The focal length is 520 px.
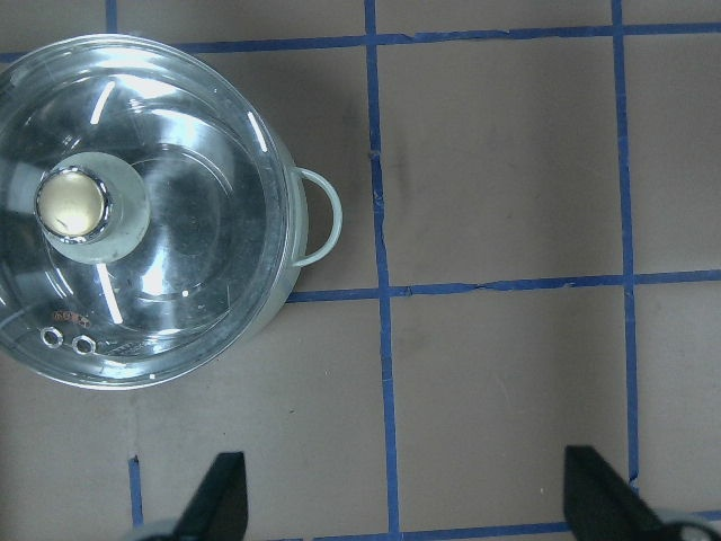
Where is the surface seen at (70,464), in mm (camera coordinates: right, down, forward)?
(-278, 185, 496)

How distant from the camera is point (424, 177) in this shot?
1.631 ft

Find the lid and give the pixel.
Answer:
(193, 282)

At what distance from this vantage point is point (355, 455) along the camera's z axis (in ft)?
1.647

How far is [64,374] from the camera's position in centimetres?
36.1

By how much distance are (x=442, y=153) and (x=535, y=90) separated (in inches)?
4.22

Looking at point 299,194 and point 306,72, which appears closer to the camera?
point 299,194

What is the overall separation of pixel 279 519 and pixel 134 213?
0.332m

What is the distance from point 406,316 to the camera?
500mm

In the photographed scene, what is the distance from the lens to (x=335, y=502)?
1.649ft

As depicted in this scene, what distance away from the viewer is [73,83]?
37.5 centimetres

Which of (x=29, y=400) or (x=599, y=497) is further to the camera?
(x=29, y=400)

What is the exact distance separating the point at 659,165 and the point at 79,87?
507 mm

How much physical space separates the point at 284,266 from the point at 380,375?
0.182 meters

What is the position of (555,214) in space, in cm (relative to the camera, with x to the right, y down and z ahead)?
(18.4, -5.3, 50.1)

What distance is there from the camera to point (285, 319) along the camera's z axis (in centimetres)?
49.7

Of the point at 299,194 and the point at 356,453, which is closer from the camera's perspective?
the point at 299,194

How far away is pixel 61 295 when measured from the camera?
40.9 centimetres
